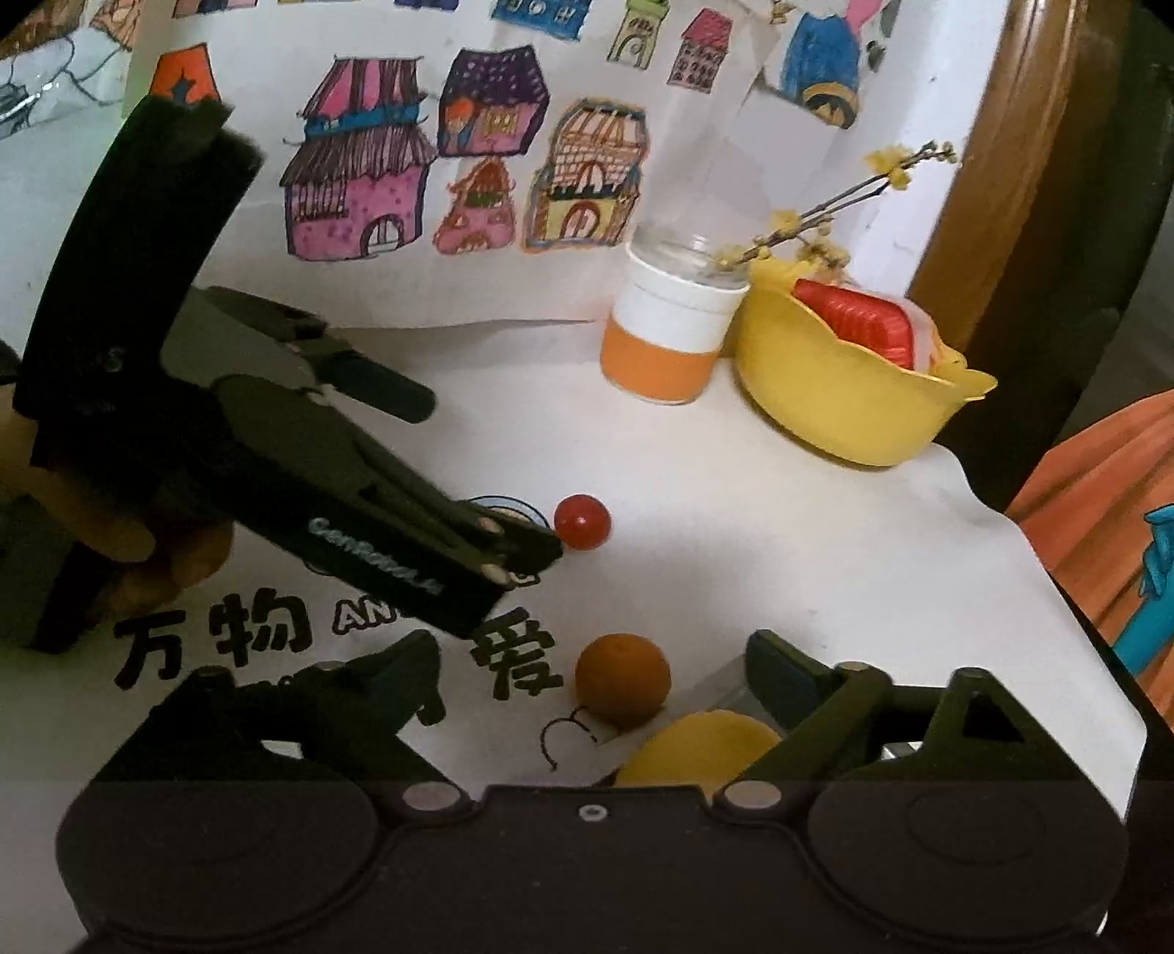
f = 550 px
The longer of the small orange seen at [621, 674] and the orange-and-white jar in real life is the orange-and-white jar.
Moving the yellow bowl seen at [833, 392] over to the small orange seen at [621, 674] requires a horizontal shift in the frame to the left.
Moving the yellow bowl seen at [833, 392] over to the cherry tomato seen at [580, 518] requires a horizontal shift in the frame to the left.
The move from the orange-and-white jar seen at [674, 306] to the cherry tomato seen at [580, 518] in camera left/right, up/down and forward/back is 5.4 centimeters to the left, 12.4 centimeters down and 7.5 centimeters back.
